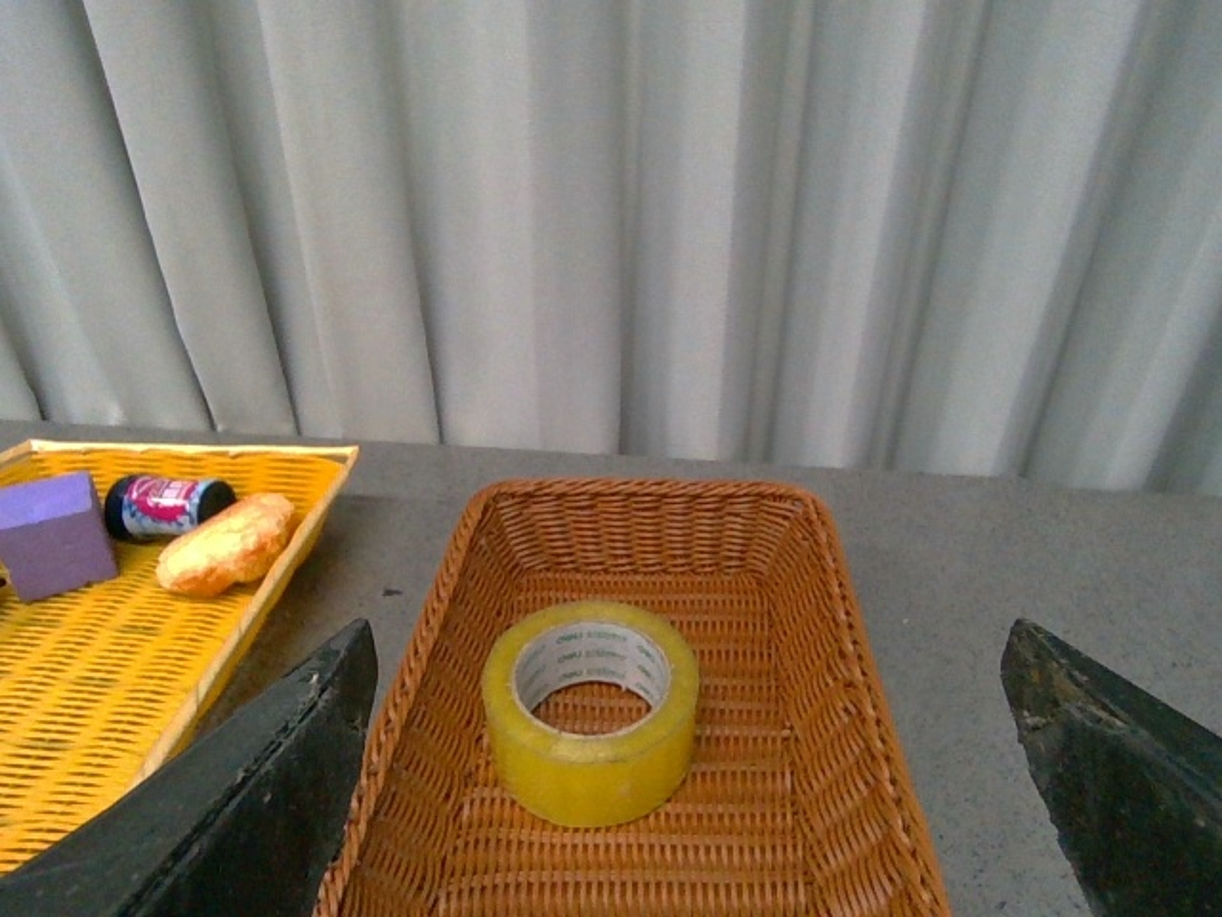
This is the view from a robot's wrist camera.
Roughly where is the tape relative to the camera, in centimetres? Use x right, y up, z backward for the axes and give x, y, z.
(-1.5, -14.4, -34.6)
